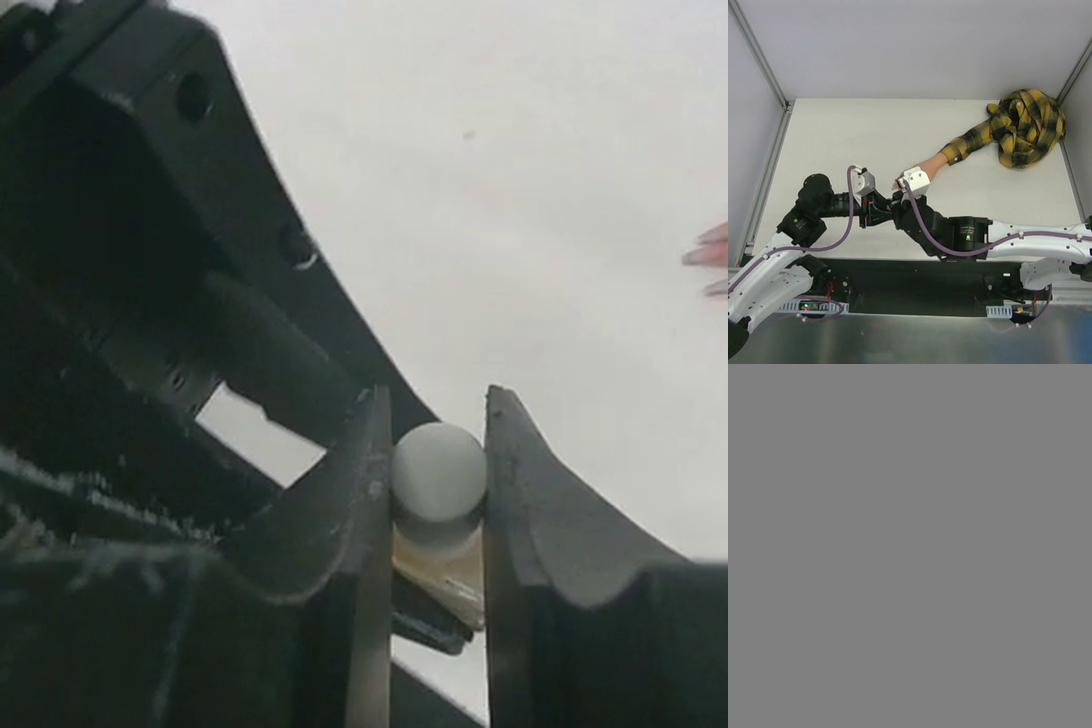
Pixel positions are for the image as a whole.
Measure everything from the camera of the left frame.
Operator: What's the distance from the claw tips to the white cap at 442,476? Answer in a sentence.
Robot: The white cap at 442,476 lies roughly 29 millimeters from the fingertips.
